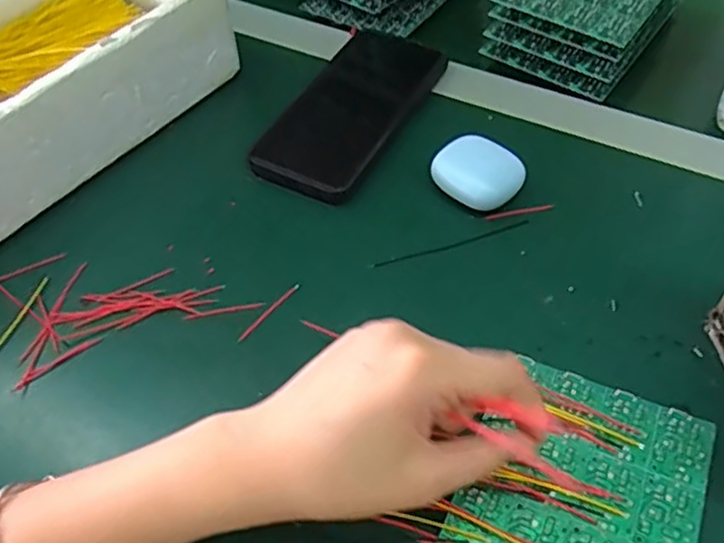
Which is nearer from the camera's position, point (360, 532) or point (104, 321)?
point (360, 532)

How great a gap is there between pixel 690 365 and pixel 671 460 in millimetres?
66

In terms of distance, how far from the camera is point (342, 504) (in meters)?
0.246

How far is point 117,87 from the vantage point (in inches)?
17.03

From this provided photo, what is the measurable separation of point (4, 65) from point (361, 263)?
0.979ft

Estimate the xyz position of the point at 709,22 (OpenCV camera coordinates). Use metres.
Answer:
(0.290, -0.208, 0.548)

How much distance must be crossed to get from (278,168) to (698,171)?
280 millimetres

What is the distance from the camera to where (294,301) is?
38.6cm

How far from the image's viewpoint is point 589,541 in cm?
28.8

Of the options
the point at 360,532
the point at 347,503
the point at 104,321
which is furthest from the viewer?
the point at 104,321

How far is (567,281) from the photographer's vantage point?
0.384m

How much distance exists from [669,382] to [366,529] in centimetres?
17.6

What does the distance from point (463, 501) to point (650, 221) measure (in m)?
0.219

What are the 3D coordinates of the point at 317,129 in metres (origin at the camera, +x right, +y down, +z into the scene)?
(-0.031, -0.100, 0.462)

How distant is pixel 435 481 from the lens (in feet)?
0.829

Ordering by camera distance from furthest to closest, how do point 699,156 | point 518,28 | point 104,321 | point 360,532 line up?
point 518,28 → point 699,156 → point 104,321 → point 360,532

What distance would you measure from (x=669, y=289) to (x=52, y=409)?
1.156 feet

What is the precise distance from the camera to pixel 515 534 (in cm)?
29.1

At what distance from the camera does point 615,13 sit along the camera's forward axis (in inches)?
18.36

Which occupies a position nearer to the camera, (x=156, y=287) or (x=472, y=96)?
(x=156, y=287)

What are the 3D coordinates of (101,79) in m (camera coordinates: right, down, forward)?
(-0.166, -0.123, 0.420)

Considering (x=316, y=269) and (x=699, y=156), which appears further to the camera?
(x=699, y=156)

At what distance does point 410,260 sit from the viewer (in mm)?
402
